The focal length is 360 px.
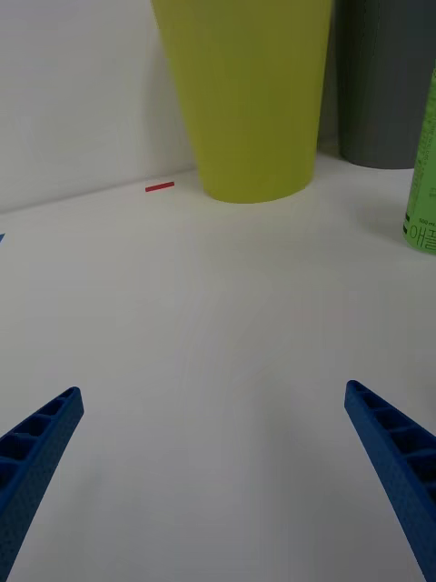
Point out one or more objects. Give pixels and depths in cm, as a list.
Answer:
- light green bin (245, 95): 37.2 cm

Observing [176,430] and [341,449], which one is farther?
[176,430]

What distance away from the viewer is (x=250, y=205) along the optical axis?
0.450 m

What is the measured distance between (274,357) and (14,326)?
0.776 ft

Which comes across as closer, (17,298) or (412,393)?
(412,393)

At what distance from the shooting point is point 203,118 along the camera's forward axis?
1.325 feet

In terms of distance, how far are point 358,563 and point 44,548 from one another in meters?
0.139

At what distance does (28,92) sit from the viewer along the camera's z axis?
473 mm

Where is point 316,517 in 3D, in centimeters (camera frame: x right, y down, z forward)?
(4.4, 10.0, 15.7)

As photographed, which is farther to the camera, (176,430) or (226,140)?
(226,140)

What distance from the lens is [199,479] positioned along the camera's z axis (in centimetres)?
18.0

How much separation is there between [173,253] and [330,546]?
0.294 m

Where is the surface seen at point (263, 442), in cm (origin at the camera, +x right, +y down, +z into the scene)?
(2.5, 8.1, 19.2)

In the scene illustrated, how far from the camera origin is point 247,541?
0.154 meters

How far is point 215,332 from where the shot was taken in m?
0.275

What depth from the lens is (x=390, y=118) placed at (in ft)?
1.439

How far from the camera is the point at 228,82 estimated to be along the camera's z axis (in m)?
0.363

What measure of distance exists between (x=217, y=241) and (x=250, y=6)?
0.214 metres
